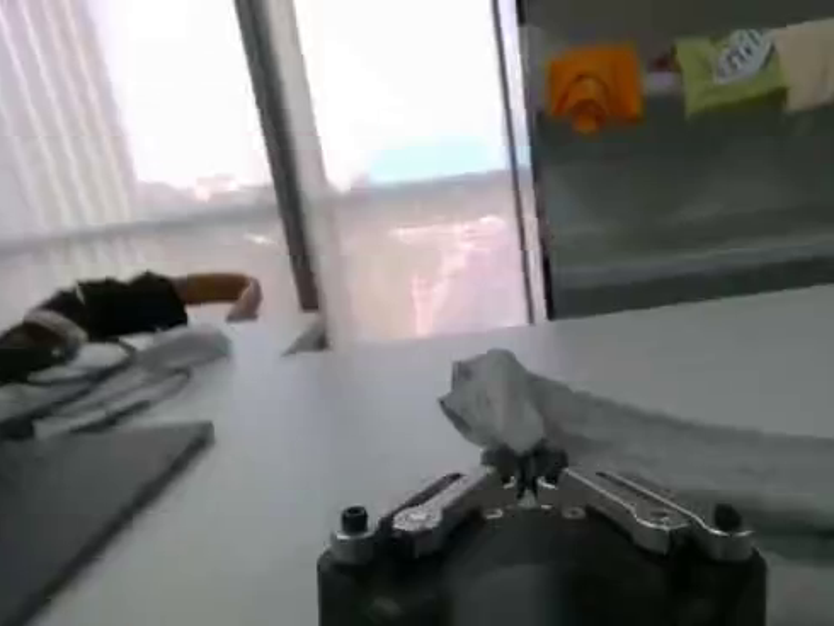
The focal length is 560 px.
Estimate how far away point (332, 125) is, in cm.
167.7
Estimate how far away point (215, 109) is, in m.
1.67
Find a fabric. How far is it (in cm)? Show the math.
Pixel: (594, 75)
Endpoints: (549, 92), (641, 87)
Size in pixels = √((641 − 549)² + (92 − 87)²) = 92 px
Physical size ≈ 17.7 cm
Distance from the camera = focal length × physical size / size in pixels = 560 × 17.7 / 92 = 107.7 cm
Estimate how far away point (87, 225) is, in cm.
175.5
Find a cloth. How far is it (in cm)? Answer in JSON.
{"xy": [824, 48], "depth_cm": 107.6}
